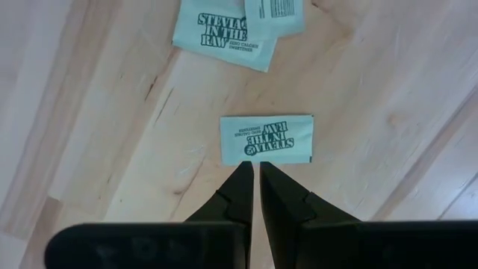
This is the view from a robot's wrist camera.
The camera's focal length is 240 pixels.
Query: Does the single packet lie left or right of the jaws?
Result: right
Query: What forward distance along the tool axis separates the fingertips from the single packet? In millimetres, please.
Result: 60 mm
